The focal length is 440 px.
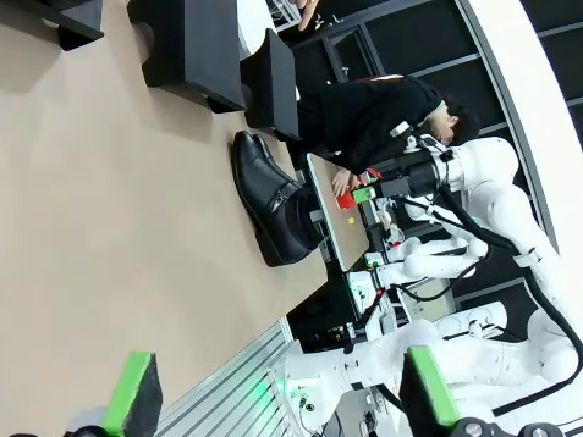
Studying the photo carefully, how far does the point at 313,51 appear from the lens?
4900 millimetres

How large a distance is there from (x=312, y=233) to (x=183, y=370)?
0.439 m

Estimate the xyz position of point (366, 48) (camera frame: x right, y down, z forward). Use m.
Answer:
(0.826, -1.890, 4.626)

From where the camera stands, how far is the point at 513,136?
4026 millimetres

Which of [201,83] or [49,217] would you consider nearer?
[49,217]

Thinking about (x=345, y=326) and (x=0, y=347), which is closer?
(x=0, y=347)

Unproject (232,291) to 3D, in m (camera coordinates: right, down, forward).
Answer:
(-0.088, 0.109, 0.659)

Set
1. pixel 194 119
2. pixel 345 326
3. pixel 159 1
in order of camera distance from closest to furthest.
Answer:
pixel 159 1 → pixel 194 119 → pixel 345 326

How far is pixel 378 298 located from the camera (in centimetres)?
225.9

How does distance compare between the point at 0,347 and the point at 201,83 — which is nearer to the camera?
the point at 0,347

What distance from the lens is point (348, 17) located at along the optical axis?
182.85 inches

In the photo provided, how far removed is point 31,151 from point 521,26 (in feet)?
15.448

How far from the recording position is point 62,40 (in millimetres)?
425

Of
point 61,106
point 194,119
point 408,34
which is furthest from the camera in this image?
point 408,34

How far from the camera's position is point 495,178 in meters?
0.782

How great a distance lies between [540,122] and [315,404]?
12.810 ft

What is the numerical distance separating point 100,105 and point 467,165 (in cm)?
64.5

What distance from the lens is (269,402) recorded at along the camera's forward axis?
3.089 ft

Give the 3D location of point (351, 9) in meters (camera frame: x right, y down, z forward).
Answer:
(0.686, -2.393, 4.651)

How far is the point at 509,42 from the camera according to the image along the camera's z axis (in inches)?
152.00

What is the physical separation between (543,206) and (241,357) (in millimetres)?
3917

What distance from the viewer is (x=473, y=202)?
2.621 feet

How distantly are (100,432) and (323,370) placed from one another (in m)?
0.962
